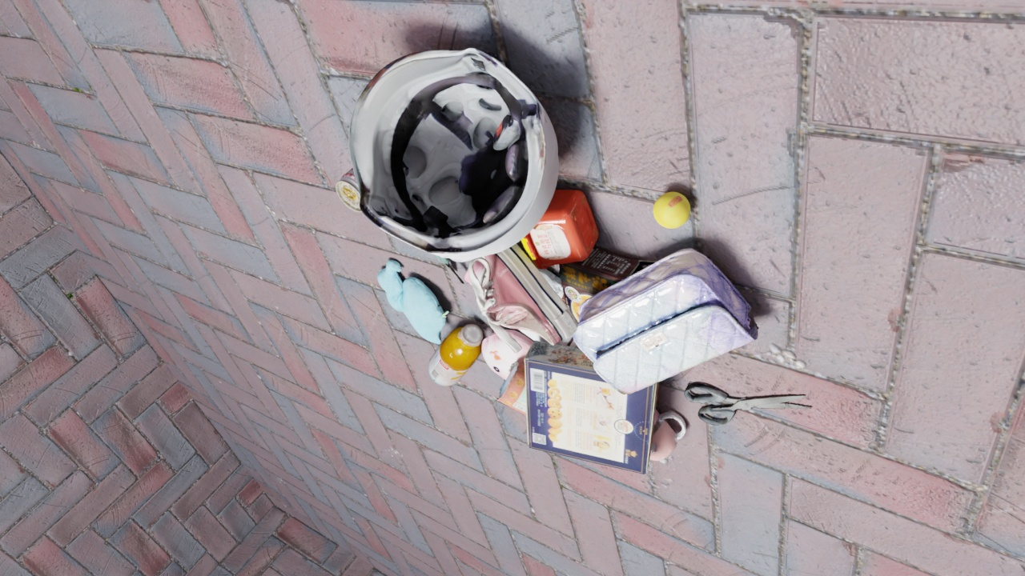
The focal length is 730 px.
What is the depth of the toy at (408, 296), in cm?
127.8
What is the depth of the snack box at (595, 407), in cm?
104.6
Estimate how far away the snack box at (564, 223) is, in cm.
91.1
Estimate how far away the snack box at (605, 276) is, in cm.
96.1
